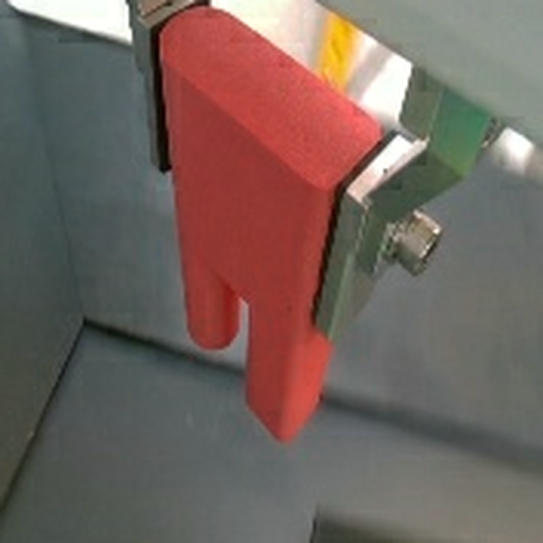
[request] Please report the distance between the lens and the spot at (369,314).
[reply] Judging by eye, the spot at (369,314) is 0.450 m from the camera.
[request] Who is nearer to the camera, the spot at (207,167) or the spot at (26,418)?
[reply] In the depth comparison of the spot at (207,167) and the spot at (26,418), the closer one is the spot at (207,167).
[request] I need to know: is the spot at (41,406) nearer the camera than the spot at (314,210) is?
[reply] no
[request] What's the camera's distance to the spot at (136,289)?
[reply] The distance between the lens and the spot at (136,289) is 0.423 m.
[request] Under 0.76 m from the camera, the spot at (424,283)?
[reply] yes
[request] Quick check: how far is the spot at (41,406) from the spot at (207,167)?
[reply] In the real scene, the spot at (41,406) and the spot at (207,167) are separated by 0.277 m, point to point.
